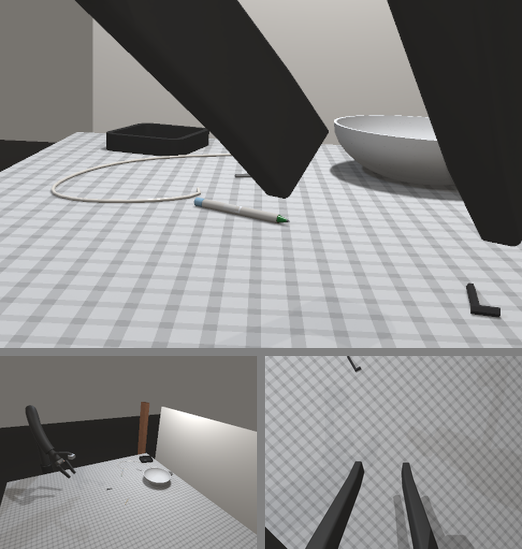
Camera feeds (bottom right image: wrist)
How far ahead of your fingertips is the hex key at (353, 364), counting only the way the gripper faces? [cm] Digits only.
22.2
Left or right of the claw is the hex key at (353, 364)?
left
